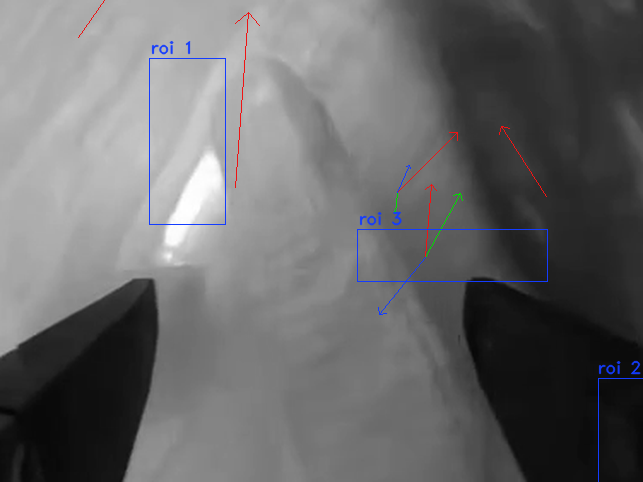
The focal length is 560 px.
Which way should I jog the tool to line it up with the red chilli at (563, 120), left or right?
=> The red chilli at (563, 120)? right.
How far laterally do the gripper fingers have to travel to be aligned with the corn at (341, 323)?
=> For the corn at (341, 323): 0.007 m to the right.
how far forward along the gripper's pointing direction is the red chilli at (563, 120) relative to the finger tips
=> About 0.015 m.
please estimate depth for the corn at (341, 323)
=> Estimated at 0.115 m.
